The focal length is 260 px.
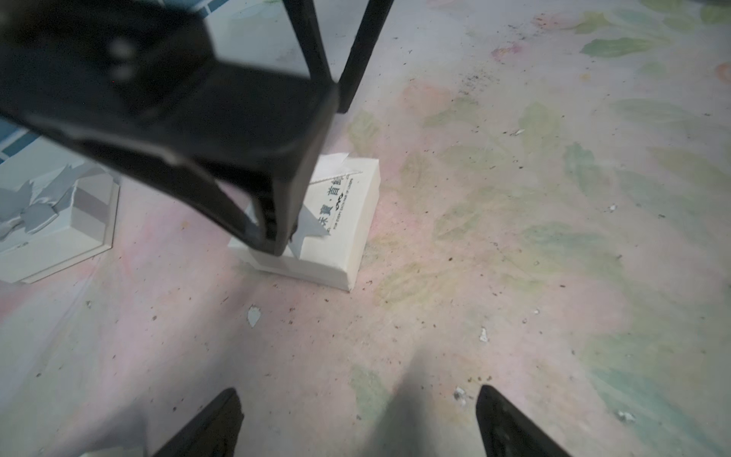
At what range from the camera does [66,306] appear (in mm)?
185

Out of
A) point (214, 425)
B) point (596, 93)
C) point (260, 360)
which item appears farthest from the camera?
point (596, 93)

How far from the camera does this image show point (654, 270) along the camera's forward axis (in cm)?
13.6

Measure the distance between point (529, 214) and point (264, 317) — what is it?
0.176 m

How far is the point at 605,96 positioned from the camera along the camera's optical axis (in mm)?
195

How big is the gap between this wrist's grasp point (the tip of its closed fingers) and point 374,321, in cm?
5.2

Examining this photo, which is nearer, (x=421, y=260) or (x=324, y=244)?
(x=324, y=244)

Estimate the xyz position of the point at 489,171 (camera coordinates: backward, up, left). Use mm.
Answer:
(-180, 48, -93)

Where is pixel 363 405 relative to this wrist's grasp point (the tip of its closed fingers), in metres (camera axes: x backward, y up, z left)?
(-0.033, -0.025, -0.003)

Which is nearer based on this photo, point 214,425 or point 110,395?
point 214,425

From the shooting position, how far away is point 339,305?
153mm

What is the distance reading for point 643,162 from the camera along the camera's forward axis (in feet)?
0.544

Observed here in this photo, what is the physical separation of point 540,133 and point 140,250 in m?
0.312

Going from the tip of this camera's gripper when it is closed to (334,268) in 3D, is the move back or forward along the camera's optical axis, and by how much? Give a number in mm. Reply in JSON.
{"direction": "forward", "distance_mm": 33}

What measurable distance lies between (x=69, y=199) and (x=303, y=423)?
0.748 feet

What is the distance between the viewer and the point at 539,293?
0.458ft

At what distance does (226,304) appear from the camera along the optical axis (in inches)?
6.50

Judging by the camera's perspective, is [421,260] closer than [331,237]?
No

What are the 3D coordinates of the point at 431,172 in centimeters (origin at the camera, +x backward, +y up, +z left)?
(-18.6, 4.9, -5.4)

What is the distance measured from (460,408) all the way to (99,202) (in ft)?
0.962

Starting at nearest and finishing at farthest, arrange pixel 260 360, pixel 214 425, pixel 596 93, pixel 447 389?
pixel 214 425
pixel 447 389
pixel 260 360
pixel 596 93

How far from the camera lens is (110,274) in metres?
0.192

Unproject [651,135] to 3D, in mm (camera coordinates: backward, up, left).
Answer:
(-174, 70, -199)

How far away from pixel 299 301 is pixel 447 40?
0.277m

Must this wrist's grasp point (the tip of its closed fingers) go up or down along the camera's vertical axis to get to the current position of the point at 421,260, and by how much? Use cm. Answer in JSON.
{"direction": "up", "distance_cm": 4.1}

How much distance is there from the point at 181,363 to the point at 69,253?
0.434 feet

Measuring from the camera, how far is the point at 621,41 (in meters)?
0.219
